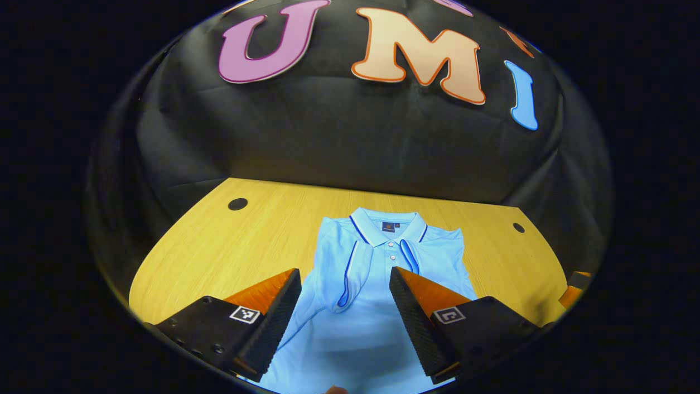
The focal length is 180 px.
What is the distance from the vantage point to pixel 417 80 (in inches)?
10.78

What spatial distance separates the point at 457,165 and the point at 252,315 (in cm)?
49.3

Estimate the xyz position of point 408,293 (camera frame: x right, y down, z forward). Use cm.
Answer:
(4.0, 7.5, 10.1)

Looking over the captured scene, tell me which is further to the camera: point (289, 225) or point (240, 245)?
point (289, 225)

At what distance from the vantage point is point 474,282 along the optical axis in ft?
0.738

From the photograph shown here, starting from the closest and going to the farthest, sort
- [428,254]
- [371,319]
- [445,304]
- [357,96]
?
[445,304]
[371,319]
[428,254]
[357,96]

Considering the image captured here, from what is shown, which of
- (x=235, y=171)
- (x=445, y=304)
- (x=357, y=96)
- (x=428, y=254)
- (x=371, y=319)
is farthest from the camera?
(x=235, y=171)

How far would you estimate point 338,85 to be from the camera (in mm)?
298

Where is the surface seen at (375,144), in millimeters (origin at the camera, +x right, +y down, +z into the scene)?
(58, -134, 385)

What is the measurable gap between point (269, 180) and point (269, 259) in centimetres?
29.4

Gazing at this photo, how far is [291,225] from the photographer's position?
341 mm

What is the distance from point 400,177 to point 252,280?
0.409 m

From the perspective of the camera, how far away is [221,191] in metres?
0.419

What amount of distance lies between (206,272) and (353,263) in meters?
0.263

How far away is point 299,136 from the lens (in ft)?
1.249

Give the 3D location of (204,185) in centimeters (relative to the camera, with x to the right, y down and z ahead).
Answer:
(-49.6, -4.6, 45.7)

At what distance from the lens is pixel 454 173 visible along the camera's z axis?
1.343ft

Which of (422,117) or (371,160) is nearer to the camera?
(422,117)

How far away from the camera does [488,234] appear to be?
0.335 meters

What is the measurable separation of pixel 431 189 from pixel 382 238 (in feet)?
0.778

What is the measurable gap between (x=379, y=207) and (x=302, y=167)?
8.79 inches

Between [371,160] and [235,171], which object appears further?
[235,171]

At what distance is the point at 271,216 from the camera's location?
35.8 centimetres
